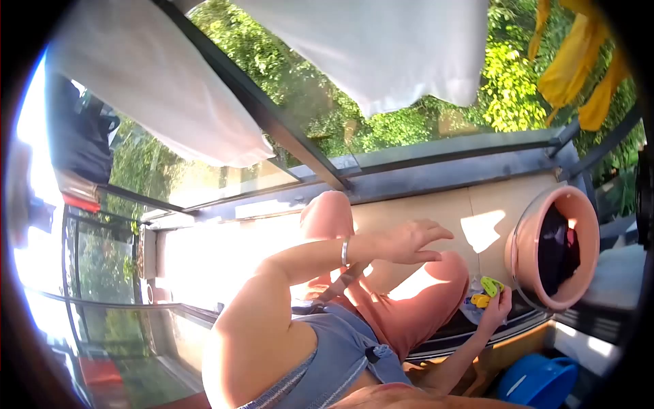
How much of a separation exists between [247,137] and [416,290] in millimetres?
491

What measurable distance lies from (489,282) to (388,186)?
0.481 metres

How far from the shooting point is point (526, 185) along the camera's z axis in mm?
517

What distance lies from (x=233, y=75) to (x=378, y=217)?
679 millimetres

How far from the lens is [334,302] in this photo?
0.451 m

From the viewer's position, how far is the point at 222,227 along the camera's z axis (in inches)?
39.67

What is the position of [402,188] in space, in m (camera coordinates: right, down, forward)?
(0.245, -0.034, 0.705)

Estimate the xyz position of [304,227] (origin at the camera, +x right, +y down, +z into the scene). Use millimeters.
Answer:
(-78, 82, 575)

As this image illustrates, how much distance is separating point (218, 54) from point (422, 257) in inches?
17.18

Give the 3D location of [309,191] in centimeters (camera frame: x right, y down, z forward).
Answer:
(-9.2, -2.4, 83.4)

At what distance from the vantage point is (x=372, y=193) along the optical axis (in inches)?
29.59

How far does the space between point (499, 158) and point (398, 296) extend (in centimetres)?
58.7

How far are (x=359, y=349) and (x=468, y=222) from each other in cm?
63.5

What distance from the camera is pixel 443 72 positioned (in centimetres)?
20.2

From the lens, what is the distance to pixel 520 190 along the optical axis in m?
0.532

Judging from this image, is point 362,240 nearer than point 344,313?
Yes

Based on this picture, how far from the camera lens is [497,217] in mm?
584

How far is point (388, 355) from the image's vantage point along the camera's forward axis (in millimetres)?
208

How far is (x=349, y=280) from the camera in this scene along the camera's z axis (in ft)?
1.601
